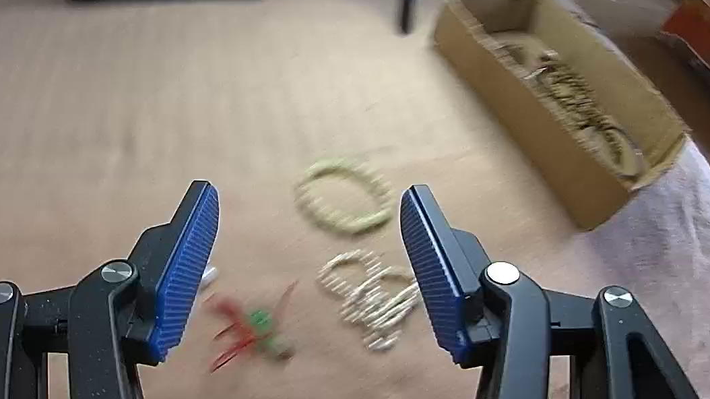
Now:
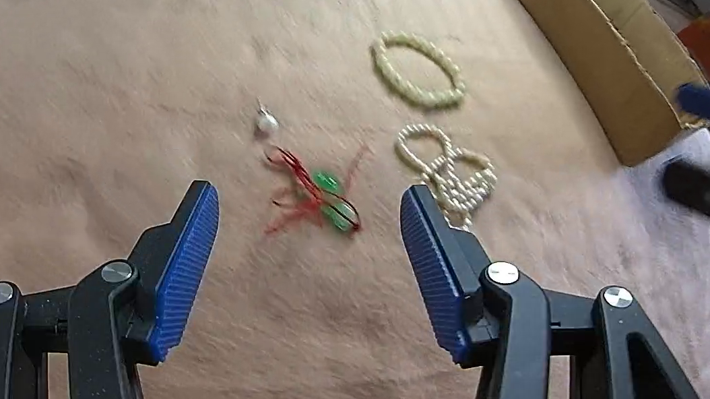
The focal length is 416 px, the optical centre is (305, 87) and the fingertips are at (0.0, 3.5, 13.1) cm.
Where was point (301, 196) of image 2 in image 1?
[239, 333]
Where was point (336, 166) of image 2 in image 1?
[268, 304]
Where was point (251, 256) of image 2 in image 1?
[201, 384]
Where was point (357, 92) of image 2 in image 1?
[285, 233]
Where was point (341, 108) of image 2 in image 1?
[271, 251]
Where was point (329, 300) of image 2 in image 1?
out of view
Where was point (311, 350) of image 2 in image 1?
out of view
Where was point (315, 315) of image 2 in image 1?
out of view
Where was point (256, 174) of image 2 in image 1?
[201, 319]
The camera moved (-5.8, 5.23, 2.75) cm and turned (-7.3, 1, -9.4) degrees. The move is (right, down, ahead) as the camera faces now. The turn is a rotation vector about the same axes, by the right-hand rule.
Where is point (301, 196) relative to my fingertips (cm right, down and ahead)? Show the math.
Same point in image 1: (239, 333)
Lens distortion: too large to triangulate
Depth ≈ 18.6 cm
Right of the camera = (x - centre x) · depth / focal length = (301 - 305) · 18.6 / 416 = -0.2 cm
Down from the camera = (y - centre y) · depth / focal length = (196 - 87) · 18.6 / 416 = 4.9 cm
From the fingertips = (right, down, depth) - fingertips = (-0.2, 4.9, 18.6) - (0.0, 3.5, 13.1) = (-0.2, 1.4, 5.5) cm
Between the fingers? no
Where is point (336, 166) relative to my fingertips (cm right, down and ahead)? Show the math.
Same point in image 1: (268, 304)
Lens distortion: too large to triangulate
Depth ≈ 20.0 cm
Right of the camera = (x - centre x) · depth / focal length = (336 - 305) · 20.0 / 416 = 1.5 cm
Down from the camera = (y - centre y) · depth / focal length = (166 - 87) · 20.0 / 416 = 3.8 cm
From the fingertips = (right, down, depth) - fingertips = (1.5, 3.8, 20.0) - (0.0, 3.5, 13.1) = (1.5, 0.3, 6.9) cm
Between the fingers? no
